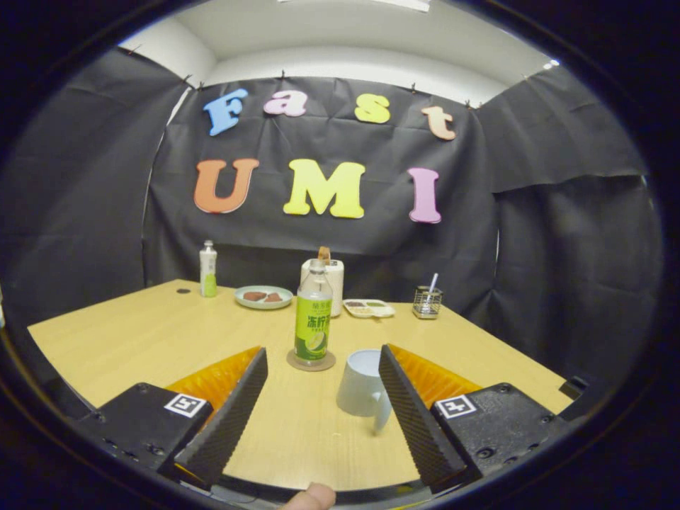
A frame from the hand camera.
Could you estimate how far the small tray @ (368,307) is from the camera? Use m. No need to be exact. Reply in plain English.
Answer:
The camera is separated from the small tray @ (368,307) by 0.73 m.
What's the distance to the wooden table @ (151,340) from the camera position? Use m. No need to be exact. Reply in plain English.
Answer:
The wooden table @ (151,340) appears at a camera distance of 0.30 m.
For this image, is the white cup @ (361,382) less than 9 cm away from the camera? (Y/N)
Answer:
N
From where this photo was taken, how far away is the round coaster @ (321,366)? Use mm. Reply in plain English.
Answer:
The range from the camera to the round coaster @ (321,366) is 358 mm.
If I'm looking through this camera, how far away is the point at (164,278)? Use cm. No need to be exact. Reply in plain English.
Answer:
The point at (164,278) sits 87 cm from the camera.
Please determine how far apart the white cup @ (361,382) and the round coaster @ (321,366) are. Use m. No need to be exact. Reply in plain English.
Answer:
The Euclidean distance from the white cup @ (361,382) to the round coaster @ (321,366) measures 0.15 m.
